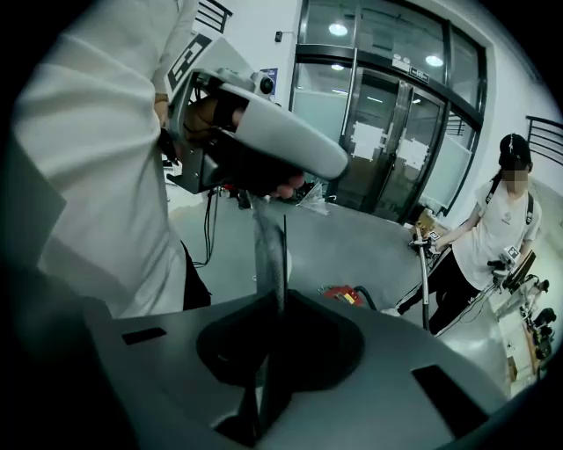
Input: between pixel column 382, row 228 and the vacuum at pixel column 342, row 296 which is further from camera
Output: Of pixel column 382, row 228 and the vacuum at pixel column 342, row 296, the one sitting further away is pixel column 382, row 228.
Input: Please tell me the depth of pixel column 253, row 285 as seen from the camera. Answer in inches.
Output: The depth of pixel column 253, row 285 is 42.5 inches.
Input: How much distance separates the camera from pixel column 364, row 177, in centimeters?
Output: In camera coordinates, pixel column 364, row 177 has a depth of 205.6 centimeters.
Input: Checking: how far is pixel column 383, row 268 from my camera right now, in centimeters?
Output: Pixel column 383, row 268 lies at roughly 134.9 centimeters from the camera.
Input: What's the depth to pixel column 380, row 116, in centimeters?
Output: The camera sees pixel column 380, row 116 at a depth of 142.7 centimeters.
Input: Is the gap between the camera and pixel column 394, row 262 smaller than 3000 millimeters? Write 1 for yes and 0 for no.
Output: 1
